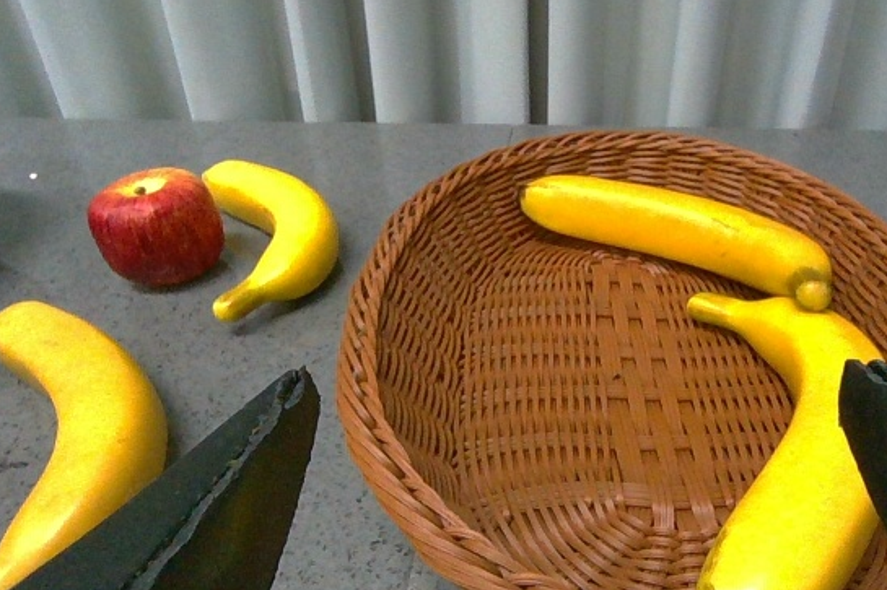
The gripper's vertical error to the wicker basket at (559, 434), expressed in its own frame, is 143 mm down.
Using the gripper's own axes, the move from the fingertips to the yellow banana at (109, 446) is 159 mm to the left, 122 mm down and 95 mm forward.
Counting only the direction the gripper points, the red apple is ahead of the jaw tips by 242 mm.
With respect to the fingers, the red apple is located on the left.
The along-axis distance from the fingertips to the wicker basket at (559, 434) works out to 122 mm.
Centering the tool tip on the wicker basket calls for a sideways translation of 14 mm to the right.
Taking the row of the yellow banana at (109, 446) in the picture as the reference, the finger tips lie above it.
